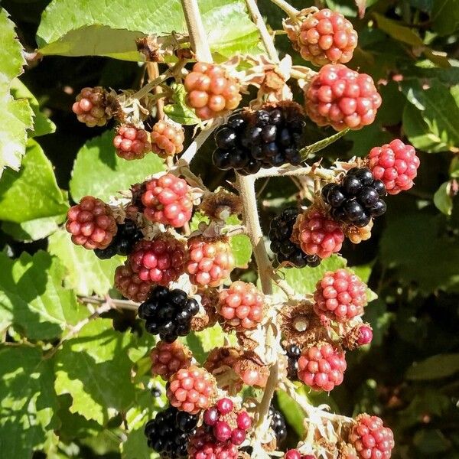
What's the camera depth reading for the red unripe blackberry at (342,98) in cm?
19.6cm

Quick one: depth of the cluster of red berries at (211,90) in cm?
19.3cm

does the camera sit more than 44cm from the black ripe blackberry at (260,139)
no

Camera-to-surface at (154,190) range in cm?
21.1cm

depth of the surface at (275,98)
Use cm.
20.5cm

